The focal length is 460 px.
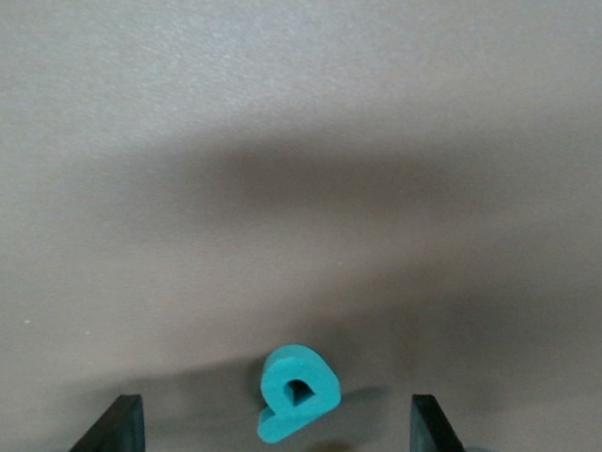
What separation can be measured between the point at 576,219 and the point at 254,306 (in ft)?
0.35

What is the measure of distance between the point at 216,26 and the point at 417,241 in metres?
0.09

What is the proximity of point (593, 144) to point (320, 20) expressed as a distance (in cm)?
9.1

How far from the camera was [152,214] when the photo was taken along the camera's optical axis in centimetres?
14.1

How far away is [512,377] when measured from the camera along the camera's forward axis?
0.16 m

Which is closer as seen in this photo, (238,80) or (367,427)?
(238,80)

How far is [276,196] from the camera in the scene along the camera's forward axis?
0.458 ft

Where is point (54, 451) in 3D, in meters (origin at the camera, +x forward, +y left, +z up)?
(0.160, 0.088, -0.080)

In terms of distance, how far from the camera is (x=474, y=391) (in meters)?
0.16

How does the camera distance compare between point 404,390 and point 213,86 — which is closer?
point 213,86

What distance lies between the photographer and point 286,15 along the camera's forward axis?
0.13m

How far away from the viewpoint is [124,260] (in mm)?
144

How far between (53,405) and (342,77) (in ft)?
0.48

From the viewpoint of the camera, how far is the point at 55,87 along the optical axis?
0.13 m

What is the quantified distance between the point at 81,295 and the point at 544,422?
16.6cm

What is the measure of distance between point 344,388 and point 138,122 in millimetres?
109

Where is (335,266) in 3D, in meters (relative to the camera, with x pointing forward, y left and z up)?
(0.145, -0.011, -0.013)

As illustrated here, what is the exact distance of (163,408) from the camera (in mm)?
157

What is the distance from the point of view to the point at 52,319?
0.15 metres

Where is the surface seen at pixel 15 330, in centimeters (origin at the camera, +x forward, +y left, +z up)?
(14.9, 9.4, -3.5)

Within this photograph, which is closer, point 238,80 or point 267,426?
point 238,80
